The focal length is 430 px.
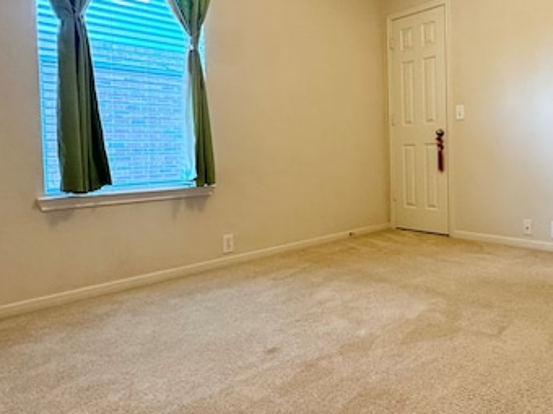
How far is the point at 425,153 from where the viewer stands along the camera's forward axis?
390 centimetres

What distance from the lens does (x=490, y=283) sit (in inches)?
96.2

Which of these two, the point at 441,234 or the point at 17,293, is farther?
the point at 441,234

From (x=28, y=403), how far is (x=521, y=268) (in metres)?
2.60

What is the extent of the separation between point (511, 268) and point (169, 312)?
2.10 metres

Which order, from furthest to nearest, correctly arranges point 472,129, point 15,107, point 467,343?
point 472,129 → point 15,107 → point 467,343

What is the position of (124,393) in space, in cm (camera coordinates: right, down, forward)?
(-49, 63, 173)

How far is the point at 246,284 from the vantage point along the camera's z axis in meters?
2.89

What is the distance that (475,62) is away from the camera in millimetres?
3309

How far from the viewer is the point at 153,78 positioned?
3.04 meters

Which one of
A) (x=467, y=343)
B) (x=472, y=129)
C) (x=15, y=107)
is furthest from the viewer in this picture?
(x=472, y=129)

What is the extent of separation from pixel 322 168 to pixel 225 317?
6.14 feet

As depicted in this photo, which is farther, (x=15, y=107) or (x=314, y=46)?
(x=314, y=46)

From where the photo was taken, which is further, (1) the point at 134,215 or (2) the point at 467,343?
(1) the point at 134,215

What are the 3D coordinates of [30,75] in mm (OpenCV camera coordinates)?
(-1272, -732, 2623)

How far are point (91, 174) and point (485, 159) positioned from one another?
2844mm

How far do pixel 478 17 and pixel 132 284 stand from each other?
10.8 feet

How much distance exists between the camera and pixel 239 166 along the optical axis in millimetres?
3418

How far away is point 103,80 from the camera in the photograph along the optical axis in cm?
286

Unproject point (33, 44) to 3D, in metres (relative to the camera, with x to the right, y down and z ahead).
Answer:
(-1.26, -0.90, 2.61)

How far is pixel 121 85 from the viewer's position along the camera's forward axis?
2.93 metres

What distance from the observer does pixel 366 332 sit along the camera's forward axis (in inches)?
77.8

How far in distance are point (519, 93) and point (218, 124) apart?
2.34 m
